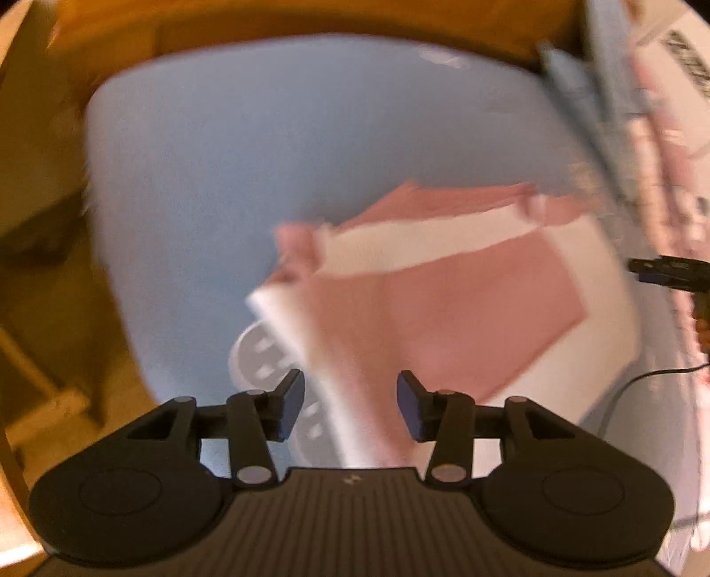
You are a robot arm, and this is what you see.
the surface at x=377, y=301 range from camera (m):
0.218
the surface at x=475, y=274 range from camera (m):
0.260
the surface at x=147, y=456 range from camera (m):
0.057
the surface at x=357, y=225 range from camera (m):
0.232
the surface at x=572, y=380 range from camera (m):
0.286
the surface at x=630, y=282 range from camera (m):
0.441
